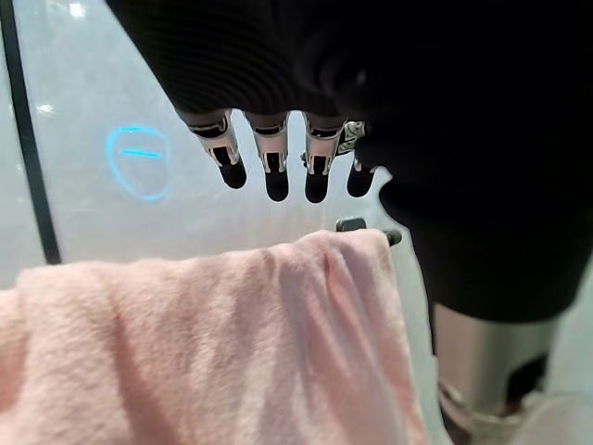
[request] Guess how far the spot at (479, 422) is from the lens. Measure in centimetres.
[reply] 9.6
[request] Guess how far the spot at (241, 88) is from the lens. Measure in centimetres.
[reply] 8.3
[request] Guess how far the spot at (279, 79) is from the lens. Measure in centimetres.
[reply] 7.9
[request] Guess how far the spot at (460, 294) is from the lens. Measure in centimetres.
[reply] 8.0
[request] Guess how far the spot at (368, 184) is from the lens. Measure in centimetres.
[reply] 17.0
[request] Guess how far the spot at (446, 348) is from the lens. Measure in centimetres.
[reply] 9.9
